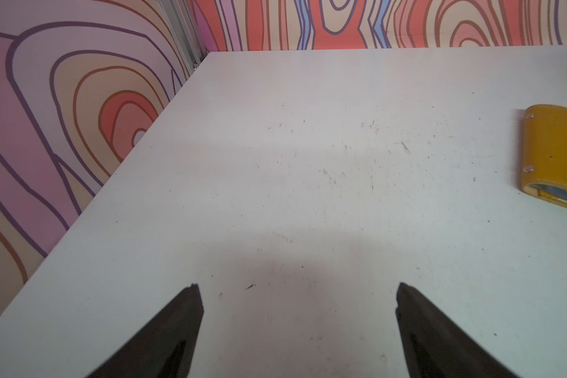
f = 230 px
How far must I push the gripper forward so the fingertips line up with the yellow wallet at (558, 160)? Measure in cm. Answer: 10.7
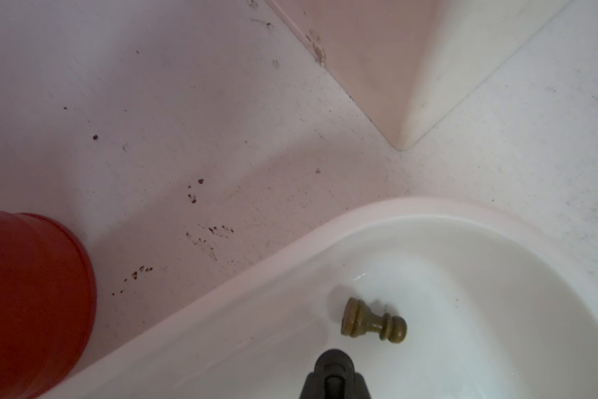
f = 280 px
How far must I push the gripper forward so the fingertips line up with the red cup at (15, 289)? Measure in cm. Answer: 2.4
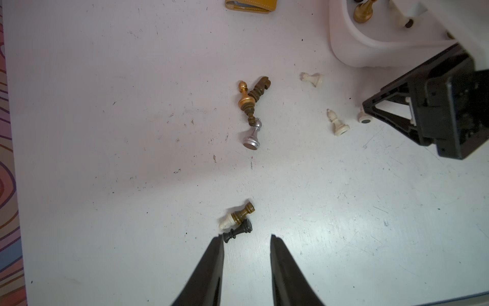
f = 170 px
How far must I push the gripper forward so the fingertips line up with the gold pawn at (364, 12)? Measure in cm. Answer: 24.0
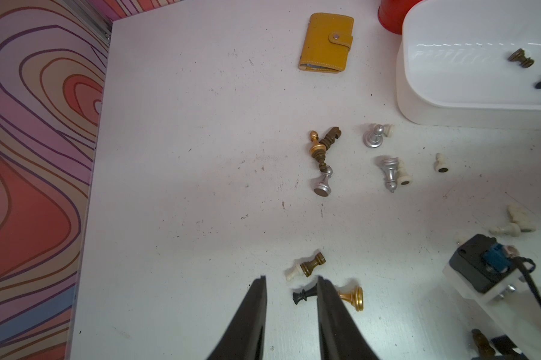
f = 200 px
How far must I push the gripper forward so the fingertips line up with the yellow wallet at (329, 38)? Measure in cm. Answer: 34.1
